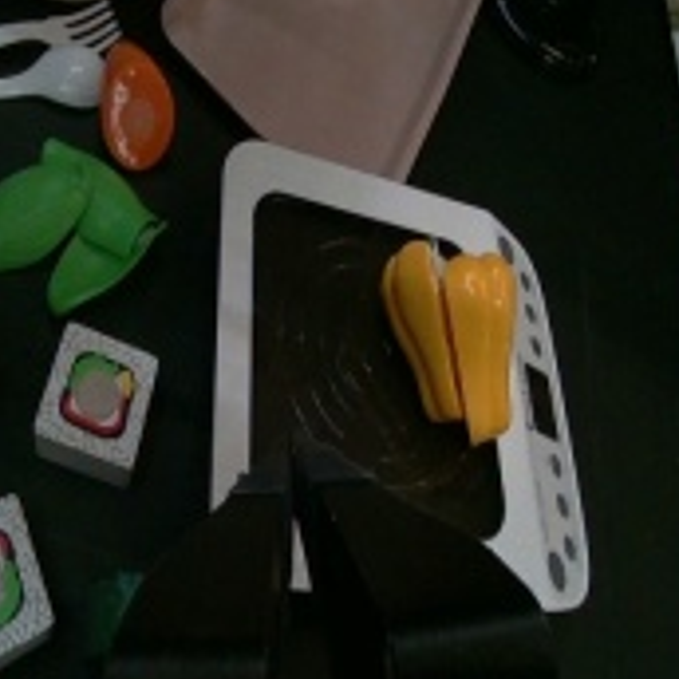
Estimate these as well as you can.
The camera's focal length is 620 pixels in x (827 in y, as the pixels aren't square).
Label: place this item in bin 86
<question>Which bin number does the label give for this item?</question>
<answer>Bin 86</answer>
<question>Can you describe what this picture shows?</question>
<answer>A dark gripper reaches over a toy cooktop with a yellow pepper-like toy on it, surrounded by toy food, utensils and a pinkish board or tray on a dark surface.</answer>
<question>Need the farther of point 286,377 and the spot located at 554,491 from the camera.</question>
<answer>spot located at 554,491</answer>
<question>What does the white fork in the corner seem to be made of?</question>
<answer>Plastic</answer>
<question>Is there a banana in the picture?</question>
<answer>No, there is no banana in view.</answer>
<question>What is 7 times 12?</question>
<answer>84</answer>
